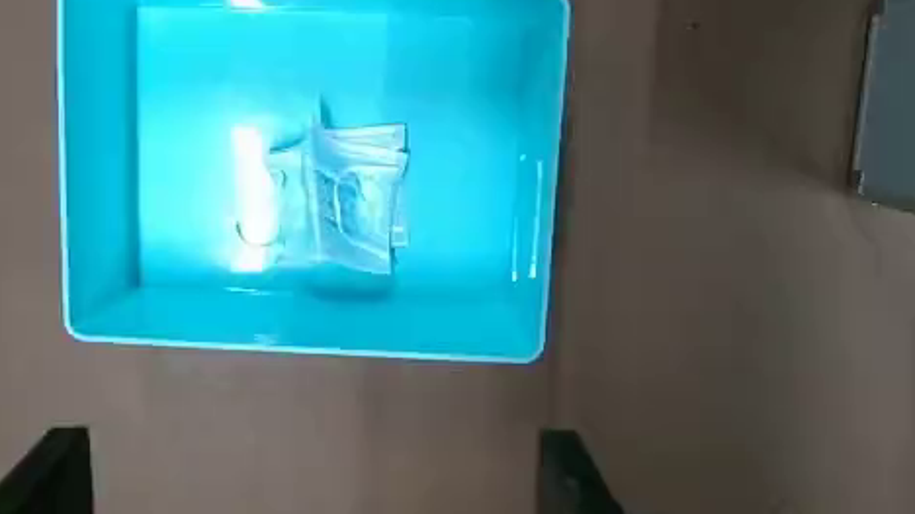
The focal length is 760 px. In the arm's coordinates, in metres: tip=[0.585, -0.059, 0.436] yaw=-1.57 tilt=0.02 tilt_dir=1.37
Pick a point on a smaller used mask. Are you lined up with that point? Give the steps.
Smaller used mask: pixel (352, 198)
Where the gripper would land: (370, 194)
Gap right in the picture ≈ -0.013 m
Gap up in the picture ≈ -0.003 m
Picture right, in the arm's axes = (cos(yaw), sin(yaw)) = (cos(-1.57), sin(-1.57)) = (0.001, -1.000)
Picture up, in the arm's axes = (-sin(yaw), cos(yaw)) = (1.000, 0.001)
Move = gap right · picture right + gap up · picture up = -0.013 · (0.001, -1.000) + (-0.003) · (1.000, 0.001) = (-0.003, 0.013) m
Target = tip + move = (0.585, -0.059) + (-0.003, 0.013) = (0.582, -0.046) m
Length of the move = √((-0.003)² + 0.013²) = 0.013 m
Lined up (within 0.02 m)? 0.013 < 0.02, so yes
